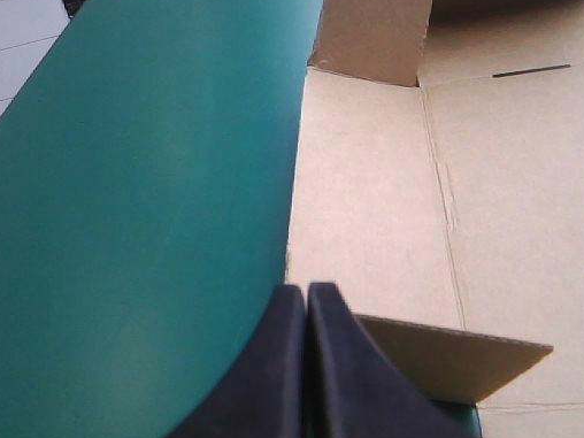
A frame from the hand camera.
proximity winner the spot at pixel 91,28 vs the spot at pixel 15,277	spot at pixel 15,277
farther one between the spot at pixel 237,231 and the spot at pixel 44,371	spot at pixel 237,231
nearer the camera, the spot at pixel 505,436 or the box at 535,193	spot at pixel 505,436
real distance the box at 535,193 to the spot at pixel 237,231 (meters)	0.20
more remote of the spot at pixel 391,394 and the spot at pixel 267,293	spot at pixel 267,293
